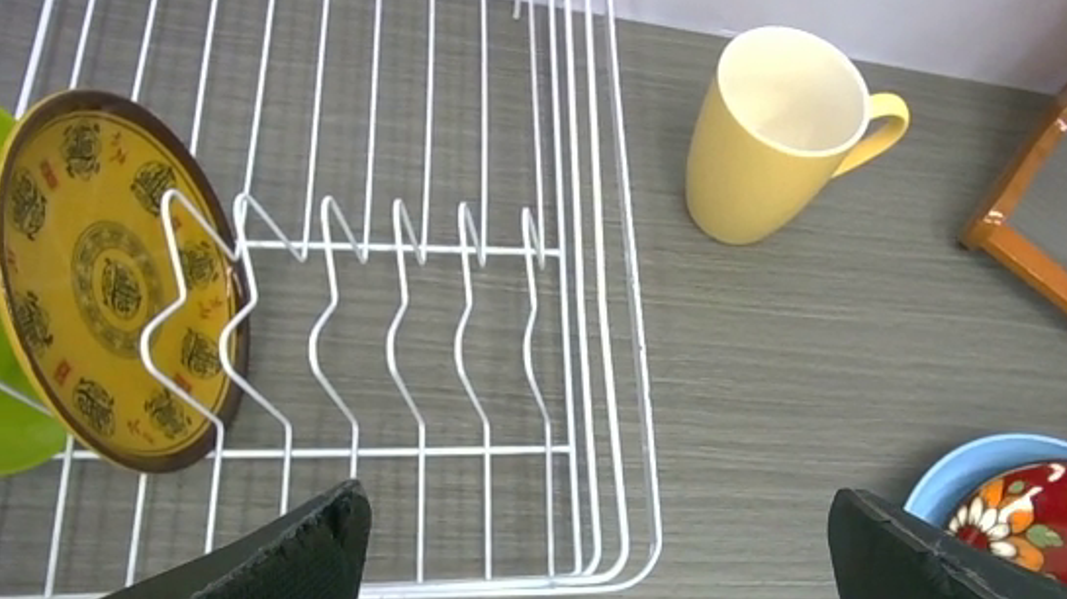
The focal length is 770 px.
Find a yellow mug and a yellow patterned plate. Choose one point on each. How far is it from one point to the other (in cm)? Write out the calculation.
Yellow mug: at (789, 108), depth ≈ 41.8 cm
Yellow patterned plate: at (89, 161), depth ≈ 29.5 cm
Gap across the image ≈ 30.6 cm
Depth gap = 41.8 - 29.5 = 12.3 cm
Straight-line distance = √(gap across the image² + depth gap²) = √(30.6² + 12.3²) = 33.0 cm
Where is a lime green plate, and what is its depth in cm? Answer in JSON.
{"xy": [28, 435], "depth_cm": 30.5}
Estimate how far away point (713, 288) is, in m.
0.449
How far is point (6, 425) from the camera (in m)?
0.296
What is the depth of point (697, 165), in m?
0.418
